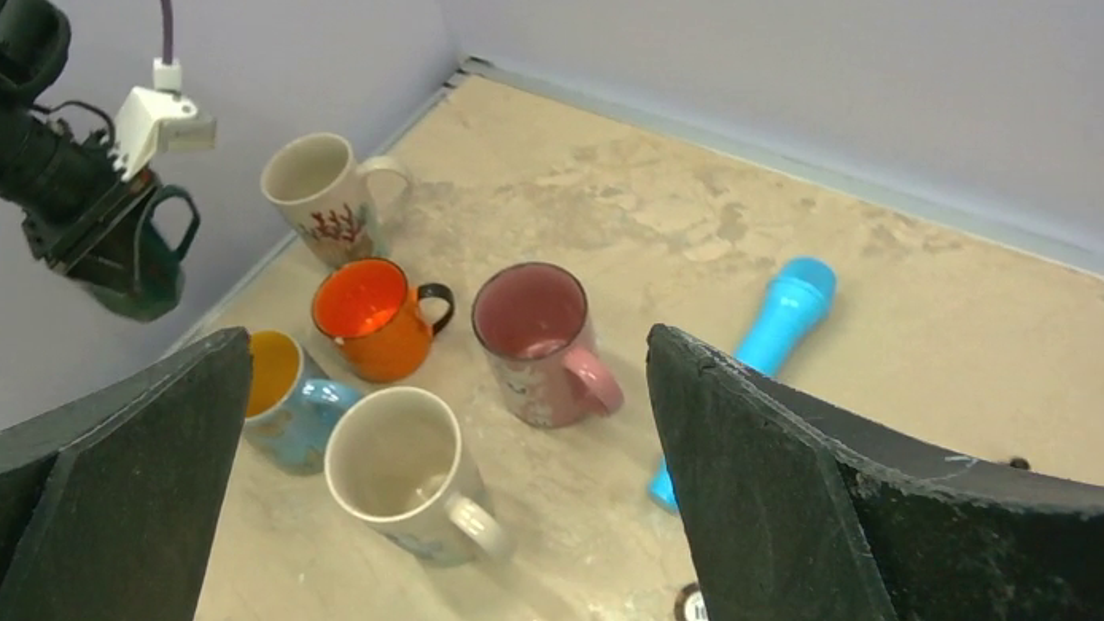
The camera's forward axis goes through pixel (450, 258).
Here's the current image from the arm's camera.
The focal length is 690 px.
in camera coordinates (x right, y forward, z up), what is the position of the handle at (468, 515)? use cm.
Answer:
[1.1, 42.0, -15.6]
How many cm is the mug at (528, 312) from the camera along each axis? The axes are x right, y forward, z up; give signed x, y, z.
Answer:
[6.1, 53.5, -4.2]
